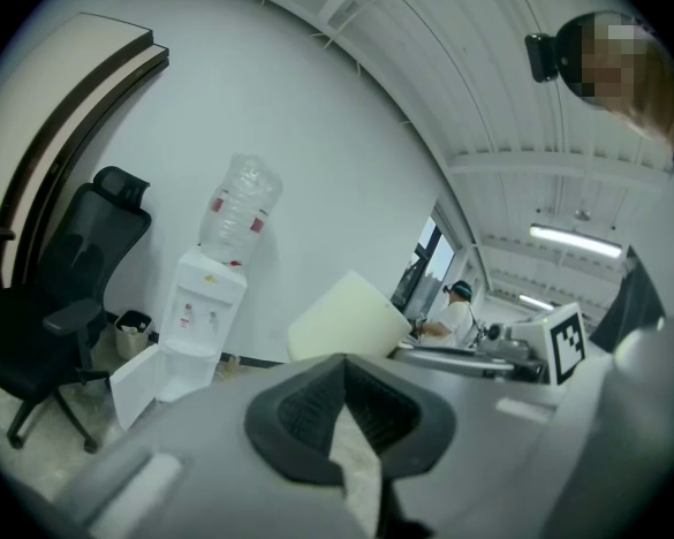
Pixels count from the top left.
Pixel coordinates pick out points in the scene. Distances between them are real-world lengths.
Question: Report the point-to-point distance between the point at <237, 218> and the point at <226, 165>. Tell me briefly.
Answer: About 0.547 metres, straight-line.

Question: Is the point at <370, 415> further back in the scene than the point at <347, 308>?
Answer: no

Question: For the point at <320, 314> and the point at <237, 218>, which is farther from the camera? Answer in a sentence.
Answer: The point at <237, 218>, it's more distant.

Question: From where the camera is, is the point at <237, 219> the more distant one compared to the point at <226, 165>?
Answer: no

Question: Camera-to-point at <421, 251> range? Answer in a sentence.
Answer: The depth is 2.765 metres.

